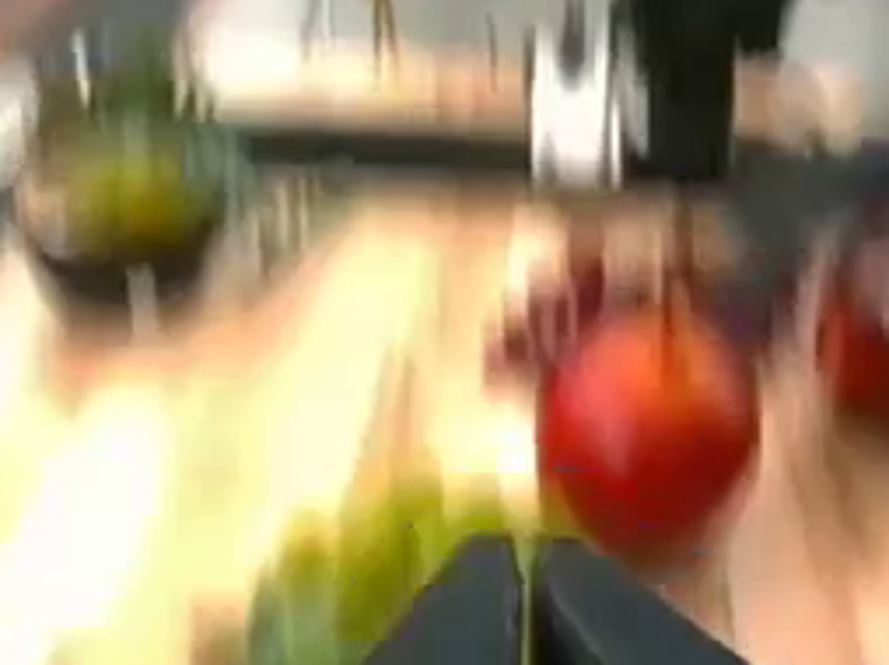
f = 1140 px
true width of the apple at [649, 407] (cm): 7
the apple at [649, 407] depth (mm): 376
